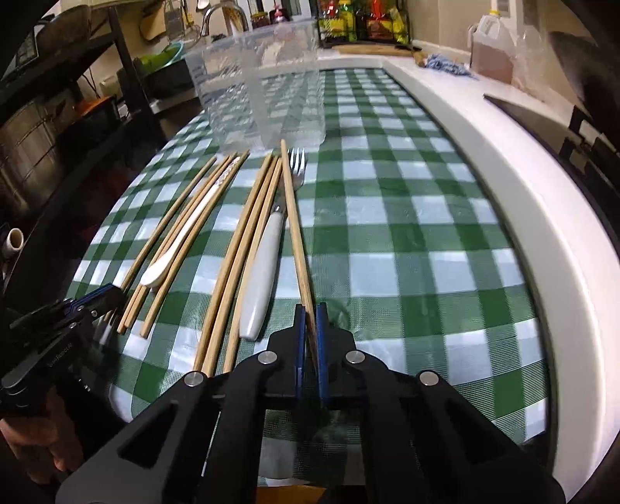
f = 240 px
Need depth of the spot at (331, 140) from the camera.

Depth: 263 mm.

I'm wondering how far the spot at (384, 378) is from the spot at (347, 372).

The distance is about 14 mm.

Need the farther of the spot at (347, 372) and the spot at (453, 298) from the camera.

Farther: the spot at (453, 298)

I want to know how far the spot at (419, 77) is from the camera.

It's 294 mm away.

